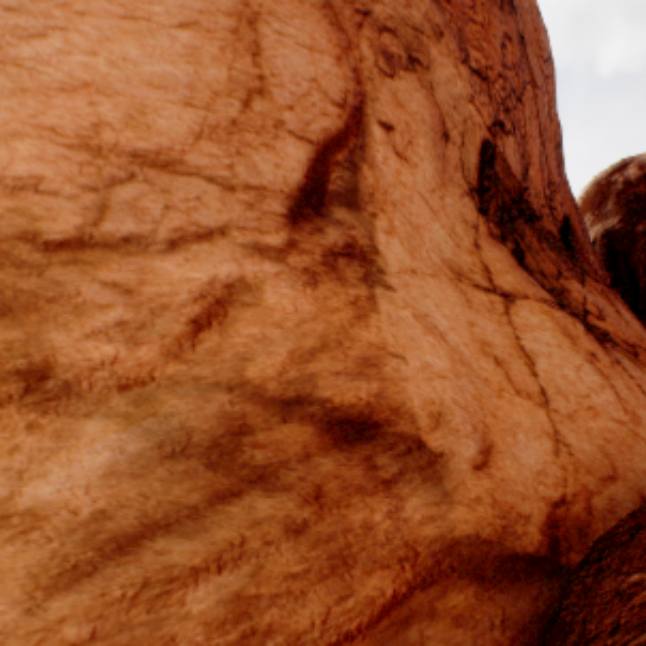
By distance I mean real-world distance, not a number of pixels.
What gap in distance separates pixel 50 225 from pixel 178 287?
1099 mm

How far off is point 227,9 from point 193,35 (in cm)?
61

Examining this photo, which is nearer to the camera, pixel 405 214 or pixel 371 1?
pixel 405 214

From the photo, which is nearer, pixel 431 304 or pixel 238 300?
pixel 238 300

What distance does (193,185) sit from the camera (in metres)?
6.68

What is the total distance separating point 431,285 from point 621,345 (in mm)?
3412

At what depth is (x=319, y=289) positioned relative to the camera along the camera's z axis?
21.5 ft

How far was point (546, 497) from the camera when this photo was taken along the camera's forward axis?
6.60 m

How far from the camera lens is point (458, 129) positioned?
30.8 ft

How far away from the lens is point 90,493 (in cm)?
550

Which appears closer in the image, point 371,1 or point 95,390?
point 95,390

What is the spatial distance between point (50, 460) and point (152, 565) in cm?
121

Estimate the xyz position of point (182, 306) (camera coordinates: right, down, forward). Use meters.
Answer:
(-1.16, -0.09, 6.08)

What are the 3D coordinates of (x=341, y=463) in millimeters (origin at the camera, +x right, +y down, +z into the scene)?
(177, 1269, 5994)

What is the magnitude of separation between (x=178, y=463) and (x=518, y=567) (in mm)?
3257

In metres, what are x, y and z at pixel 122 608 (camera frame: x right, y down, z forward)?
(-1.47, 2.14, 5.00)

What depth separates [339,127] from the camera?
782 cm

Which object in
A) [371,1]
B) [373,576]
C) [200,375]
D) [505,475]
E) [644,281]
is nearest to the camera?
[373,576]

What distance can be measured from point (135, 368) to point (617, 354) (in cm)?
616

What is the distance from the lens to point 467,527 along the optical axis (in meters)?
6.01

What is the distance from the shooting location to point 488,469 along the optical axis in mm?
6373

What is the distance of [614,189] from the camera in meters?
21.3

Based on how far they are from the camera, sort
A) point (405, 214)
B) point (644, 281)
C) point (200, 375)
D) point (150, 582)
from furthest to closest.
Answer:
point (644, 281) > point (405, 214) > point (200, 375) > point (150, 582)
